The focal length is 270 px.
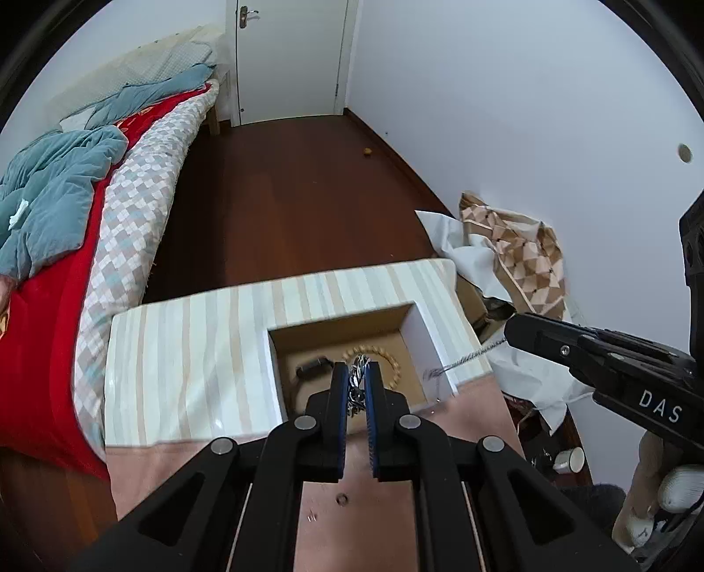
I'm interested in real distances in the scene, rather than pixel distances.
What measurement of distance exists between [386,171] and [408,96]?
469 millimetres

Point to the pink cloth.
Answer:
(465, 435)

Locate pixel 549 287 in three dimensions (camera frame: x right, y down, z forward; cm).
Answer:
(55.2, -3.4, 61.8)

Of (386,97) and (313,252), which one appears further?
(386,97)

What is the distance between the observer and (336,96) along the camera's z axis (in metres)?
1.758

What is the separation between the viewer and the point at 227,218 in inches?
41.94

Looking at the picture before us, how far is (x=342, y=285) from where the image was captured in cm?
39.9

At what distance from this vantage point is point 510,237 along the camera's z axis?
0.774 metres

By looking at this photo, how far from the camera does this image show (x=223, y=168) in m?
1.297

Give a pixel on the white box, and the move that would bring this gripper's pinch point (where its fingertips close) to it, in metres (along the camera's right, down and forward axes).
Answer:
[421, 347], offset (0.081, 0.024, 0.183)

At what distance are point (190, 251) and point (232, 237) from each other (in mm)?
189

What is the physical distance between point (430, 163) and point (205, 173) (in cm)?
123.6

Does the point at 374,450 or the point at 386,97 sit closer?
the point at 374,450

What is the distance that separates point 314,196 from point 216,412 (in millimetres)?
1121

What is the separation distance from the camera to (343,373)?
4.45 inches

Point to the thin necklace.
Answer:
(456,363)

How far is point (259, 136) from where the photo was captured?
1568mm

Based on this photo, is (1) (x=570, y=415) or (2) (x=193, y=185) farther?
(2) (x=193, y=185)

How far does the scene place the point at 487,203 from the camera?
908 millimetres

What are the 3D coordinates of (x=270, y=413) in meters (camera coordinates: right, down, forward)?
(-0.098, 0.135, 0.286)
